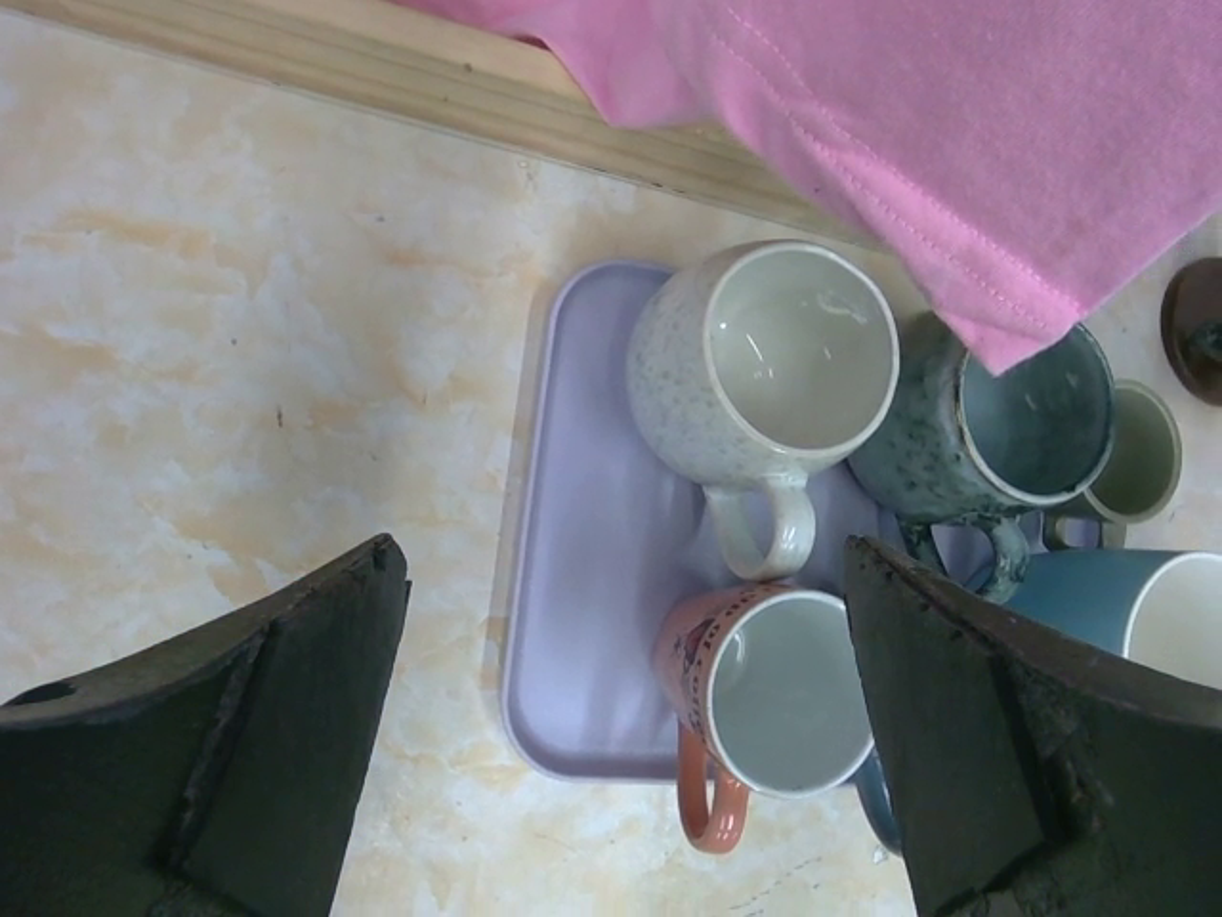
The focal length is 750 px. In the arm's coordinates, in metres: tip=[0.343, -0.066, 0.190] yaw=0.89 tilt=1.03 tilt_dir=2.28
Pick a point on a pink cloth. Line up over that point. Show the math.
Pink cloth: at (917, 115)
Spot straight below the gripper: (517, 560)
Gap right in the image: about 0.043 m
Gap up in the image: about 0.076 m
Image right, in the arm's axes = (cos(yaw), sin(yaw)) = (cos(0.89), sin(0.89)) = (0.629, 0.777)
Image up, in the arm's axes = (-sin(yaw), cos(yaw)) = (-0.777, 0.629)
Move = gap right * image right + gap up * image up = 0.043 * (0.629, 0.777) + 0.076 * (-0.777, 0.629) = (-0.032, 0.081) m
Goal = tip + move = (0.343, -0.066) + (-0.032, 0.081) = (0.311, 0.015) m
Length of the move = sqrt((-0.032)^2 + 0.081^2) = 0.087 m
Lined up to begin with (within 0.02 m)? 0.087 >= 0.02, so no
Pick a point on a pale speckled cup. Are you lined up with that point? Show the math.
Pale speckled cup: at (764, 365)
Spot straight below the gripper: (517, 560)
Gap right in the image: about 0.104 m
Gap up in the image: about 0.084 m
Image right, in the arm's axes = (cos(yaw), sin(yaw)) = (cos(0.89), sin(0.89)) = (0.629, 0.777)
Image up, in the arm's axes = (-sin(yaw), cos(yaw)) = (-0.777, 0.629)
Move = gap right * image right + gap up * image up = 0.104 * (0.629, 0.777) + 0.084 * (-0.777, 0.629) = (0.000, 0.134) m
Goal = tip + move = (0.343, -0.066) + (0.000, 0.134) = (0.343, 0.068) m
Length of the move = sqrt(0.000^2 + 0.134^2) = 0.134 m
Lined up (within 0.02 m)? 0.134 >= 0.02, so no
